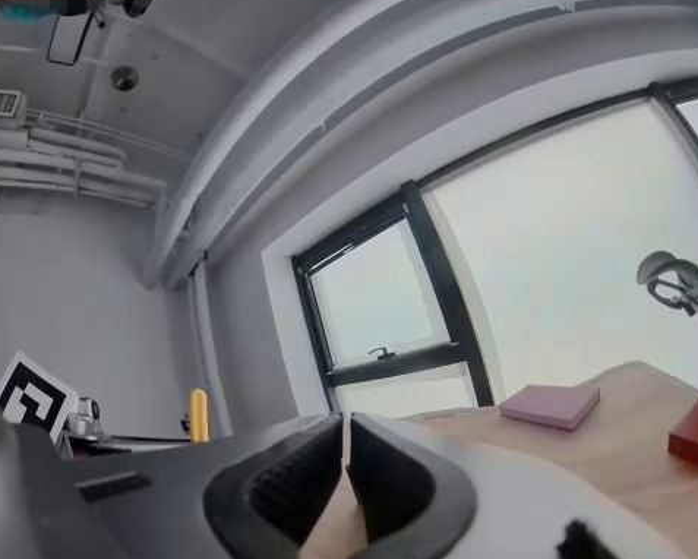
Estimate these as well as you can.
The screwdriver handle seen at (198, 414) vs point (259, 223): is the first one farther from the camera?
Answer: no
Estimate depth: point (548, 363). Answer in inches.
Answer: I'd estimate 30.4 inches.
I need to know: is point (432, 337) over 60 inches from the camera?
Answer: no
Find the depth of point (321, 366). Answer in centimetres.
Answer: 137.2 centimetres from the camera.
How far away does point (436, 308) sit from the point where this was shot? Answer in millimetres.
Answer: 1094 millimetres or so.
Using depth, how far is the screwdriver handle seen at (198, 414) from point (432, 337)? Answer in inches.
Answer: approx 43.6 inches
